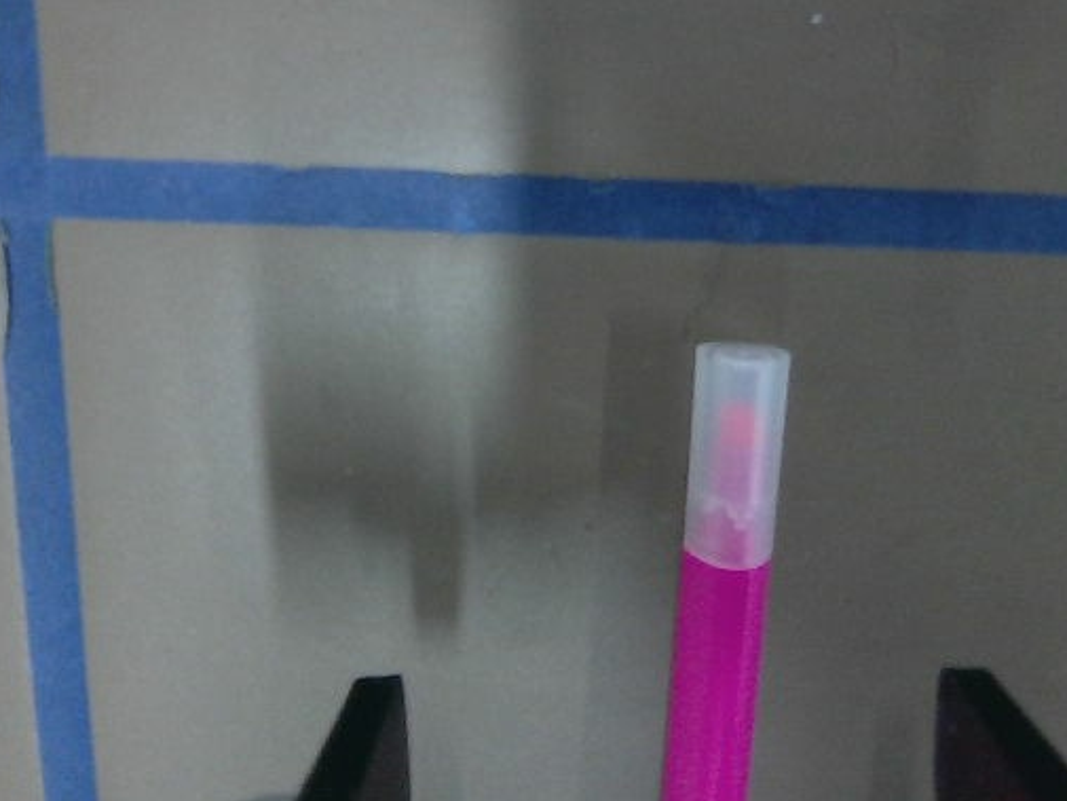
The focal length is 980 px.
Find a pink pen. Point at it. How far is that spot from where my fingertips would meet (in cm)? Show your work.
Where the fingertips would meet: at (666, 704), depth ≈ 16.0 cm
Pink pen: at (738, 379), depth ≈ 16.4 cm
Ahead = object depth − fingertip depth = 16.4 − 16.0 = 0.4 cm
Right of the fingertips ≈ 1.2 cm
Down from the fingertips ≈ -5.3 cm
Straight-line distance = √(ahead² + right² + down²) = √(0.4² + 1.2² + (-5.3)²) = 5.4 cm
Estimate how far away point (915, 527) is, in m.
0.178
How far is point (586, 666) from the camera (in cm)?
18.2
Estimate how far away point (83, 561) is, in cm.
17.6
